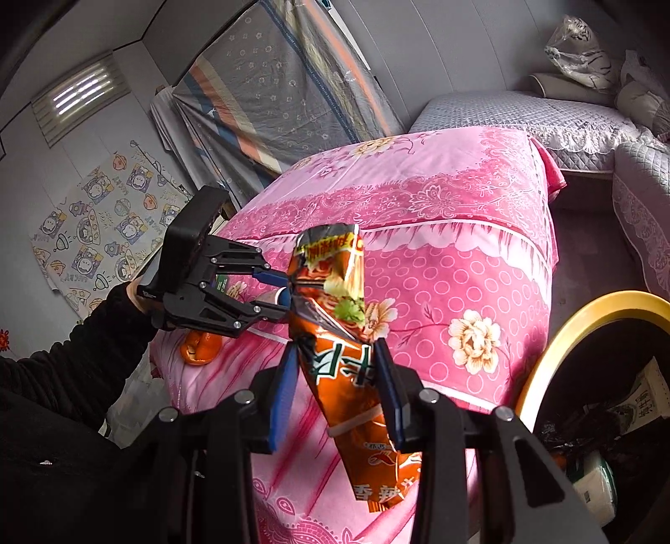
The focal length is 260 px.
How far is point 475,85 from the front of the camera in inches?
46.12

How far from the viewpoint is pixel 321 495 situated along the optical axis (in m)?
0.14

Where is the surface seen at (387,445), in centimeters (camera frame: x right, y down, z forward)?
(2.4, 7.4, 10.1)

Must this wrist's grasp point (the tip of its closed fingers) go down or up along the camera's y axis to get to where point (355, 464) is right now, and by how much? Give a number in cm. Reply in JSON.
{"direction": "down", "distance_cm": 5.1}

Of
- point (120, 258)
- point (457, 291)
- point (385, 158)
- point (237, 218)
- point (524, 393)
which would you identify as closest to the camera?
point (524, 393)

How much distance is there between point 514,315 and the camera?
0.18 metres

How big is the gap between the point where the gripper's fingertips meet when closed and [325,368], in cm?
2.2

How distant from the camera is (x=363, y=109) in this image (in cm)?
124.5

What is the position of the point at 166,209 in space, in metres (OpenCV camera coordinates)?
(-1.718, -0.778, 2.140)

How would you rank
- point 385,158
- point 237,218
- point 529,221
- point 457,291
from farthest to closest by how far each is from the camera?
point 237,218, point 385,158, point 529,221, point 457,291

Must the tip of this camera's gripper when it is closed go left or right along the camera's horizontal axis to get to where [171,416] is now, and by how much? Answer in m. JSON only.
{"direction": "left", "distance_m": 0.054}

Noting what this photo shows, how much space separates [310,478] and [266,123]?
195.3cm

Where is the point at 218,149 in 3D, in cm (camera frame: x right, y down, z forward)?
(-102.1, -119.1, 186.8)

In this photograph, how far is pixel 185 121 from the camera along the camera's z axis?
170.3 cm

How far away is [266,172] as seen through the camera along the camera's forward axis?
1887mm

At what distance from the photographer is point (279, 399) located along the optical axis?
8.1cm

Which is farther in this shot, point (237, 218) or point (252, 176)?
point (252, 176)

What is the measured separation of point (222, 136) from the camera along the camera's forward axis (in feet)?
5.70

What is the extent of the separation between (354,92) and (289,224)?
48.42 inches

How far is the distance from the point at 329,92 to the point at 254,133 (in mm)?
703

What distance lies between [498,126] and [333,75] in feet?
3.18

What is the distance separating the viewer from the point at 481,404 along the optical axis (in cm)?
14.9

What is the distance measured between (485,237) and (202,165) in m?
2.62

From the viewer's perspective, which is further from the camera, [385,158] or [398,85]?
[398,85]

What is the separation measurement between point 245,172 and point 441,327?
2214mm

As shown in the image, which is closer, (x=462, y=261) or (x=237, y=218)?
(x=462, y=261)

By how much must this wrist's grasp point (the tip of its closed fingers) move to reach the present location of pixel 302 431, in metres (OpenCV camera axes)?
(-0.027, 0.079, 0.049)
